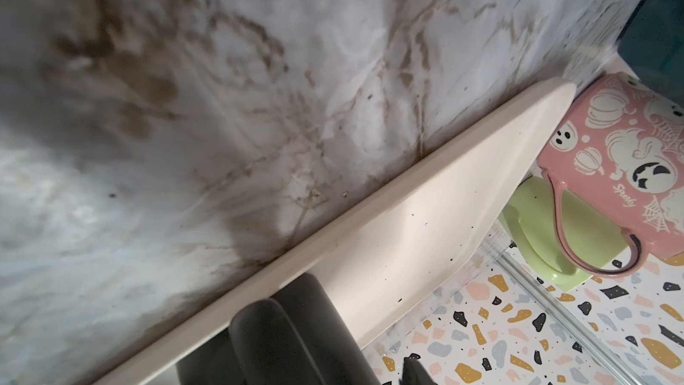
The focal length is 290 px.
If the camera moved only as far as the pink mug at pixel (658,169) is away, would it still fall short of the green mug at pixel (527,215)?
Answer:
Yes.
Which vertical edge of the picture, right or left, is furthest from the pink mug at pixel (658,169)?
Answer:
Left.
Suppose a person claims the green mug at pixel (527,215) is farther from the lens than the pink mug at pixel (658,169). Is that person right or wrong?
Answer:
Right.
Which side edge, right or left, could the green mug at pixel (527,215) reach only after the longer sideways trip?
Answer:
Left.
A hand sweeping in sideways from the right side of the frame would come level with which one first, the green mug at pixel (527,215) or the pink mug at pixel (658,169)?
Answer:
The pink mug.
